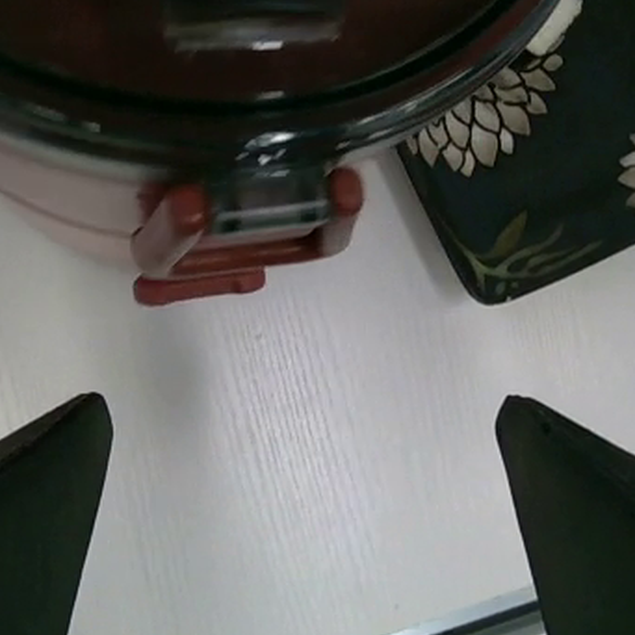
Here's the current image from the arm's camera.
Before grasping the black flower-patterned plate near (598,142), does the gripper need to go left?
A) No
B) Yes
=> A
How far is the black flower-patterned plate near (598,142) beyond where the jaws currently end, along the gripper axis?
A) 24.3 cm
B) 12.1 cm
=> A
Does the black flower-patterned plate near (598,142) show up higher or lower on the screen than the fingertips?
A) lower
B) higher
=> B
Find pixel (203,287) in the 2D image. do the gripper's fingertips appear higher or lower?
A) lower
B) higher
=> A
